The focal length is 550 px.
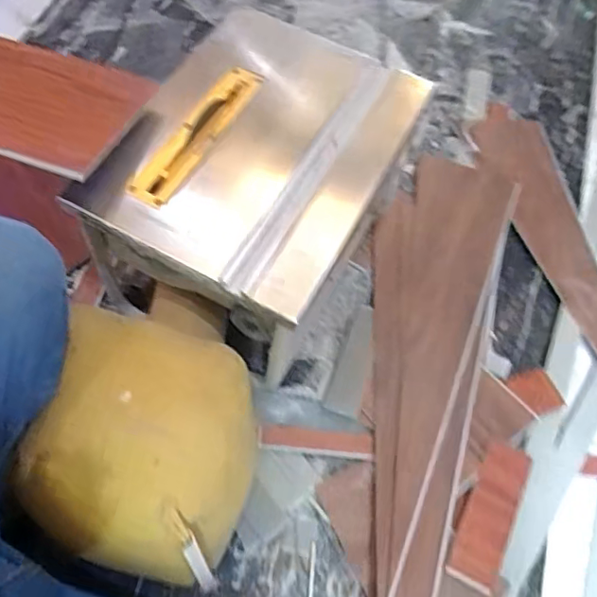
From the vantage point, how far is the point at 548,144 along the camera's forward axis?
113.6 cm

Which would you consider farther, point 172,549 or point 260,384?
point 260,384

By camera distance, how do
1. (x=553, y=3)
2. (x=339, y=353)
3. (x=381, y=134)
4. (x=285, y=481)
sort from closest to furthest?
(x=381, y=134) < (x=285, y=481) < (x=339, y=353) < (x=553, y=3)

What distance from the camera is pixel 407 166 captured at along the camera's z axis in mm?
1090

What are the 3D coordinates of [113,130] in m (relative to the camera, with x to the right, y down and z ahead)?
(-0.208, -0.186, 0.600)

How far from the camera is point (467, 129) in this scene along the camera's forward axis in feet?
3.704

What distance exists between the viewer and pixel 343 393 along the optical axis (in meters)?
0.810

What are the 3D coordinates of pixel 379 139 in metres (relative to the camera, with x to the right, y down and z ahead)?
(0.092, -0.182, 0.647)

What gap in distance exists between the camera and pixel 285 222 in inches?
24.23

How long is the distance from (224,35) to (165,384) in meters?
0.990

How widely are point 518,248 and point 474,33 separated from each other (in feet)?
1.965

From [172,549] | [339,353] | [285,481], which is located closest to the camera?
[172,549]

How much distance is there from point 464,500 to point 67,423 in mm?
519

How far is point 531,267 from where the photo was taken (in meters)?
0.995

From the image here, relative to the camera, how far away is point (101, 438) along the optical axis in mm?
481

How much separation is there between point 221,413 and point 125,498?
0.118m

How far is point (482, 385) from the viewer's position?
821mm

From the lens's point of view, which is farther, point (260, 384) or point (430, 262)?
point (430, 262)

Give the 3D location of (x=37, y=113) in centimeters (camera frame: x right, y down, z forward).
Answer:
(-28.7, -20.2, 58.6)

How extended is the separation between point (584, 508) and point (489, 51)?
97.7 centimetres

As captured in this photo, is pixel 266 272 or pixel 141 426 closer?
pixel 141 426

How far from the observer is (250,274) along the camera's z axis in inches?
22.95

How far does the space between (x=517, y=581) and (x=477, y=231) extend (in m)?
0.549
